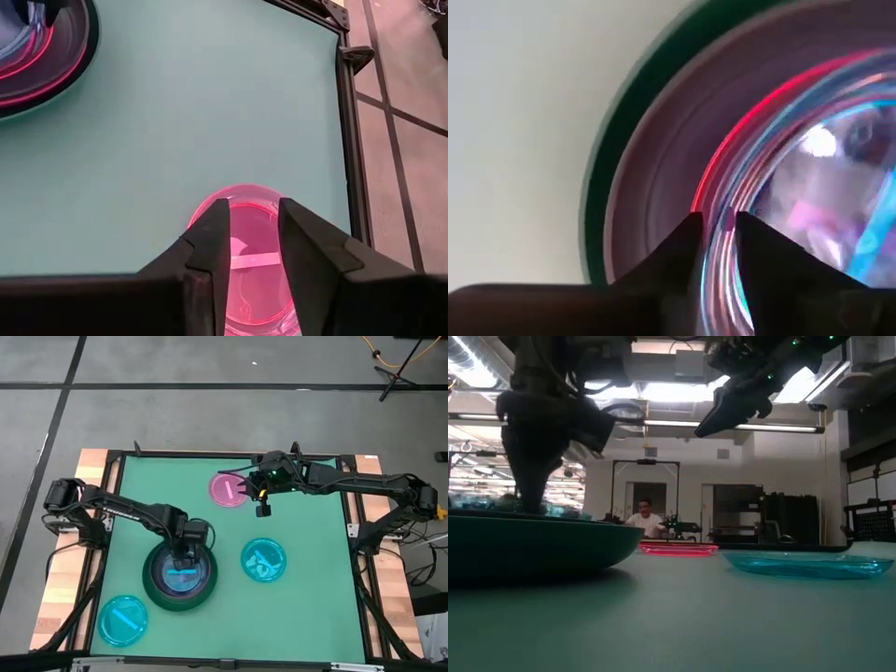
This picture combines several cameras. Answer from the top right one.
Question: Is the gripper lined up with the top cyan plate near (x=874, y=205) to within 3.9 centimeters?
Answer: nope

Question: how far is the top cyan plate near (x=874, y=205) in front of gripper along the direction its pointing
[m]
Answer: 0.034

